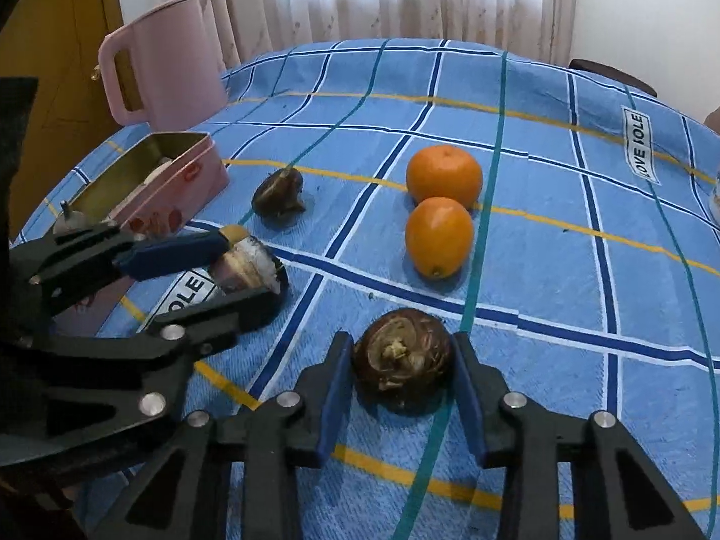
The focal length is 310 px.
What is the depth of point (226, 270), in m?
0.125
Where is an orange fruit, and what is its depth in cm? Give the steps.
Location: (438, 226)
Edge pixels: (439, 196), (439, 278)
Size in the image = 278 - 196 = 82 px
Physical size ≈ 4.0 cm
Distance from the camera = focal length · physical size / size in the image = 310 · 4.0 / 82 = 15.1 cm
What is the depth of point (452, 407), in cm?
11.2
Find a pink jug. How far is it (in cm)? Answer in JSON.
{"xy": [172, 54], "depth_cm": 27.1}
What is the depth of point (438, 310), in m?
0.143
